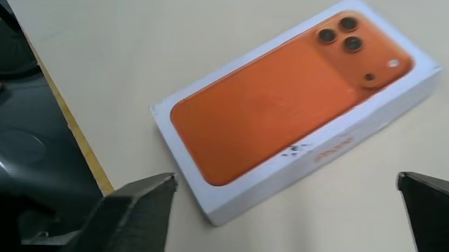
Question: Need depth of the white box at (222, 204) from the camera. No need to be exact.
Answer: About 8 inches

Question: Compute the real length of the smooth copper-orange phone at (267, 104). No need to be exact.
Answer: About 6 inches

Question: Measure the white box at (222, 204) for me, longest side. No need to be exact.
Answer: About 6 inches

